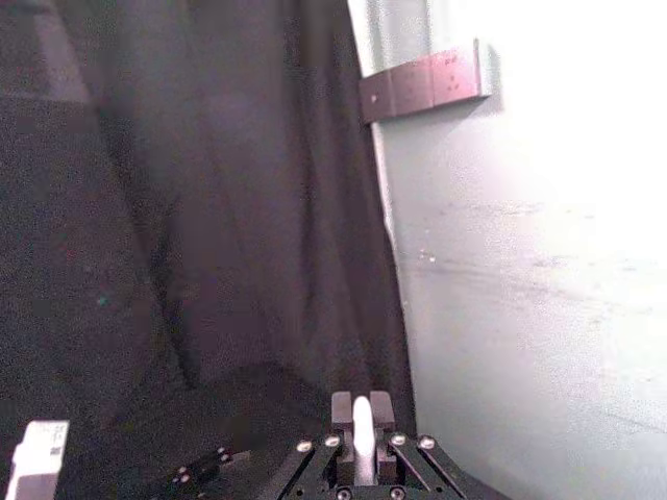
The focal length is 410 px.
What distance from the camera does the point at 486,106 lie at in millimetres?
688

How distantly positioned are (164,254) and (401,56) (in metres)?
0.589

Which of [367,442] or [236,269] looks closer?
[367,442]

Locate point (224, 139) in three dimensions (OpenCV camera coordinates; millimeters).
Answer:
(-208, -215, 788)

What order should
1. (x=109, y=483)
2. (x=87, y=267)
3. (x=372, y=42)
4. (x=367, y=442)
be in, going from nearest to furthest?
(x=367, y=442) < (x=109, y=483) < (x=87, y=267) < (x=372, y=42)

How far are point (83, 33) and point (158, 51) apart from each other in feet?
0.372

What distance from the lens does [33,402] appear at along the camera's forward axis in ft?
2.233

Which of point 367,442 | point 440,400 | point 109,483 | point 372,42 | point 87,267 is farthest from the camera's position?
point 440,400

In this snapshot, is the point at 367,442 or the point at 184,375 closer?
the point at 367,442

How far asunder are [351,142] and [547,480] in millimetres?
770

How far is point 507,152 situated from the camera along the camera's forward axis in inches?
26.83

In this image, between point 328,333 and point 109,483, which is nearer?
point 109,483

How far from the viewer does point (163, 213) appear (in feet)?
2.496

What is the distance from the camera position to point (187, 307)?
81.7cm

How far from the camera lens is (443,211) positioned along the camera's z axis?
2.655 ft

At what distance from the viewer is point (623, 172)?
22.19 inches

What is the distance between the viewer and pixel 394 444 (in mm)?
131

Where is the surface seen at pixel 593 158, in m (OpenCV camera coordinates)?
(0.376, -0.133, 0.588)

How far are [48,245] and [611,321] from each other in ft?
2.951

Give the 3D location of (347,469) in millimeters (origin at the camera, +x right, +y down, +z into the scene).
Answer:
(5, 68, 127)

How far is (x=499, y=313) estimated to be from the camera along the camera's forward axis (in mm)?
769

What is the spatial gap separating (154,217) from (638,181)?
77.2cm

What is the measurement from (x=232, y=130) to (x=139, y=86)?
17.4 centimetres
